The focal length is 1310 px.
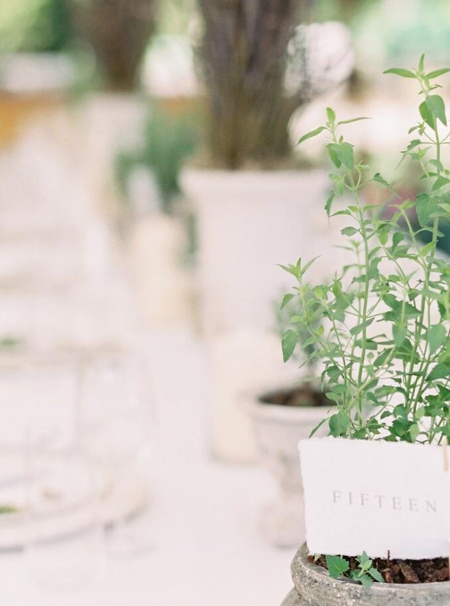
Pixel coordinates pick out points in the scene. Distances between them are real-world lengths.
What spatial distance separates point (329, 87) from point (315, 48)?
6 centimetres

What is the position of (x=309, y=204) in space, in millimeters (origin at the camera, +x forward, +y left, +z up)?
(2013, -130, 151)

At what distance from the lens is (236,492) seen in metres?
1.48

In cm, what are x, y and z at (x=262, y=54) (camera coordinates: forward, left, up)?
(199, -6, 37)

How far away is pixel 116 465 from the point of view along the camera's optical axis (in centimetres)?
134

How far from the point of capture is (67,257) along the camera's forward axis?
3070mm

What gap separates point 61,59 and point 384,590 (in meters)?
19.3

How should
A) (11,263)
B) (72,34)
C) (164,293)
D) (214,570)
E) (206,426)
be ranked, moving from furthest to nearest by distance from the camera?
(72,34) → (11,263) → (164,293) → (206,426) → (214,570)

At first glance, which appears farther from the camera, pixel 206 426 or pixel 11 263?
pixel 11 263

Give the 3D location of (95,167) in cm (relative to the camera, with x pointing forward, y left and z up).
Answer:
(488, 48, 50)

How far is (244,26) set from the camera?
1986 millimetres

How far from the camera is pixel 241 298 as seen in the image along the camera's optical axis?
203 cm

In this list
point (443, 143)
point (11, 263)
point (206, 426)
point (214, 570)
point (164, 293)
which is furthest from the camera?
point (11, 263)

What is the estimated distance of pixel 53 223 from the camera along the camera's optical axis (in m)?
3.83

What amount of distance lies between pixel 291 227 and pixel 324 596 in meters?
1.26

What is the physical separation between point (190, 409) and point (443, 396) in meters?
1.08

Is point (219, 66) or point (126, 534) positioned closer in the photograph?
point (126, 534)

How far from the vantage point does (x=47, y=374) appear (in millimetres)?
2073

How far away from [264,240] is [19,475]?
672 millimetres

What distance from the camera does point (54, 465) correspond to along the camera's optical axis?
1.46 m

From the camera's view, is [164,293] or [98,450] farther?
[164,293]

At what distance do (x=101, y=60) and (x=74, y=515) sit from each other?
374 cm

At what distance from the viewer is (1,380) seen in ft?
6.70
